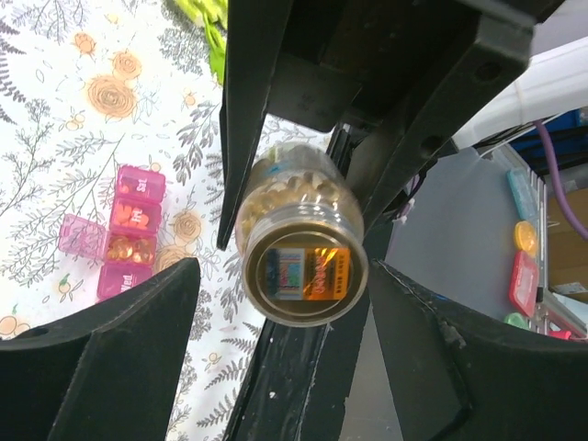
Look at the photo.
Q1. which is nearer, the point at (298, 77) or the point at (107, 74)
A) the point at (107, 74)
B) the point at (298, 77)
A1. B

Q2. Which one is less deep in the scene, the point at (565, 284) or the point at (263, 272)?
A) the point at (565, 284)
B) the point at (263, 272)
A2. B

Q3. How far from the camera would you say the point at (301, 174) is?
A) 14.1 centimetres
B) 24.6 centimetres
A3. A

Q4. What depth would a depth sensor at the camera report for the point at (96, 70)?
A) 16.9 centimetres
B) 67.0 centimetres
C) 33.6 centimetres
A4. C

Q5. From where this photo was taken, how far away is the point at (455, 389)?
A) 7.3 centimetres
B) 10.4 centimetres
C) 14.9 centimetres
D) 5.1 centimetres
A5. A

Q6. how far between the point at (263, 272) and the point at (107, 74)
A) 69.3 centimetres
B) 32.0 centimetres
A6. B

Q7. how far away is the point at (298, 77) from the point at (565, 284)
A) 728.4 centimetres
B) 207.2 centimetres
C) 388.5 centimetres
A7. B

